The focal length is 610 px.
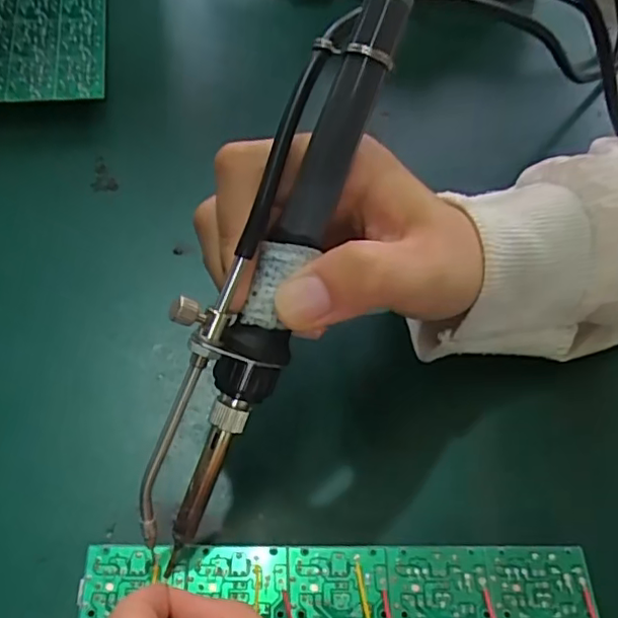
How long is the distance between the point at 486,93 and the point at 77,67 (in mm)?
243

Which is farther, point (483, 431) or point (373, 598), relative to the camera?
point (483, 431)

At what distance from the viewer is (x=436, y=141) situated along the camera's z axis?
44.3 centimetres

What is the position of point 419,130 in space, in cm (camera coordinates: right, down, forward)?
(7.2, -11.7, 42.8)

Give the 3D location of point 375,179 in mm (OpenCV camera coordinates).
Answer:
(20, -39, 194)

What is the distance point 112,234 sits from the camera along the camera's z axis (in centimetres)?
29.9

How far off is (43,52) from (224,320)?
0.847 ft

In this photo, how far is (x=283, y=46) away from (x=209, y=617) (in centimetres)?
33.9

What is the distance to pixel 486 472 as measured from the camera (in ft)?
0.82

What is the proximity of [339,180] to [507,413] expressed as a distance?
13.4 centimetres

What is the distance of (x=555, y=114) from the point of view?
442 mm

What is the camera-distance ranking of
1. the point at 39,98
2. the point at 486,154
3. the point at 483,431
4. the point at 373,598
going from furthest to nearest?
the point at 486,154 > the point at 39,98 > the point at 483,431 > the point at 373,598

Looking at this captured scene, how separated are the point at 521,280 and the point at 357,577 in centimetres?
12.4

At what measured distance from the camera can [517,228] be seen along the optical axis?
23.4 cm

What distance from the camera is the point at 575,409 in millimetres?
272

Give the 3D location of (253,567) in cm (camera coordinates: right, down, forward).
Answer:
(-1.9, 9.0, 20.2)

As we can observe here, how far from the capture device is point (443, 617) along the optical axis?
0.655ft

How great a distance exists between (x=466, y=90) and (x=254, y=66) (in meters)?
0.13

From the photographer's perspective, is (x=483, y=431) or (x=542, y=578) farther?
(x=483, y=431)

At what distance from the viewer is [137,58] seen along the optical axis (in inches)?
14.58

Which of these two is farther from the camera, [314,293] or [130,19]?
[130,19]

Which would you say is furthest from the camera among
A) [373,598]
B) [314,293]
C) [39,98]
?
[39,98]

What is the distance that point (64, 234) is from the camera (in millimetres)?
294
